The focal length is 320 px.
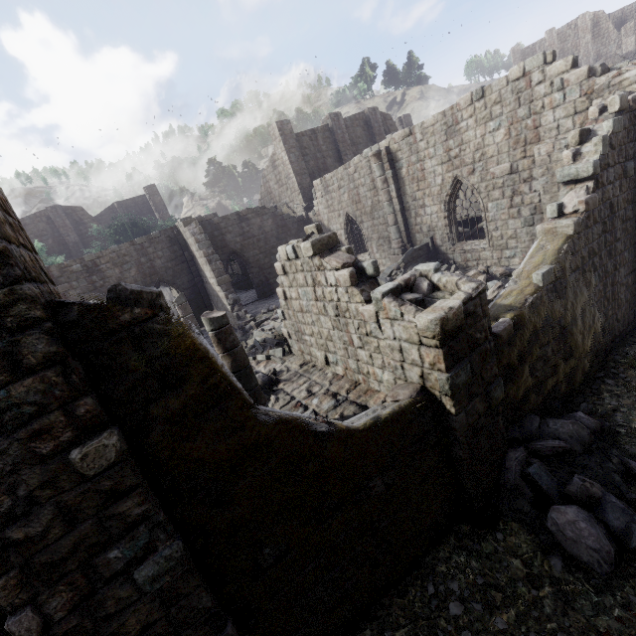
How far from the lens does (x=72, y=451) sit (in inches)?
111

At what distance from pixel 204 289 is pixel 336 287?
16724 millimetres

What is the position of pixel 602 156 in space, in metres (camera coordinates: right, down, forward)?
(7.23, -4.10, 8.08)

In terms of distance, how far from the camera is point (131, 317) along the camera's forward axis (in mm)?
3256

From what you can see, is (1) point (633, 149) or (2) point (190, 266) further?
(2) point (190, 266)

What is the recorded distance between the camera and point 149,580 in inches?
127

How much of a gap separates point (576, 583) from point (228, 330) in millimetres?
7190

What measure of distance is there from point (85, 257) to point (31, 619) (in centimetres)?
2054

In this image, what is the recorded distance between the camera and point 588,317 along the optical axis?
8.52 metres

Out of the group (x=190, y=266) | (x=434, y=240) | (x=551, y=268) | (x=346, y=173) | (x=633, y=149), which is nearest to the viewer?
(x=551, y=268)

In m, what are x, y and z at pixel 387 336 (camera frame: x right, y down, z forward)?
(1.32, 0.35, 6.07)

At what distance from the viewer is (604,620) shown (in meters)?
4.43

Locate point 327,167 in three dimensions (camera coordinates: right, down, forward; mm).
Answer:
(785, -12517, 26438)

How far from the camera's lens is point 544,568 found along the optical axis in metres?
5.18

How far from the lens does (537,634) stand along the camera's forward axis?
450cm

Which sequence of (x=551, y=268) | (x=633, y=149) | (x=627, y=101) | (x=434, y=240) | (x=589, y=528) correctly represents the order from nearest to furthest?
(x=589, y=528) < (x=551, y=268) < (x=627, y=101) < (x=633, y=149) < (x=434, y=240)

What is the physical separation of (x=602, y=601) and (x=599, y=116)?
1105 cm

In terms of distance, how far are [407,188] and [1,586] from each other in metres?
18.0

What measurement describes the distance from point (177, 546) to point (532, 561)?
5680 millimetres

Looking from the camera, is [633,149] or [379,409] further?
[633,149]

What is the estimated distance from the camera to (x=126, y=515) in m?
3.12

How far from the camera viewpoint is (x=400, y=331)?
5.67 metres

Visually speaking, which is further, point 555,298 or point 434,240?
point 434,240
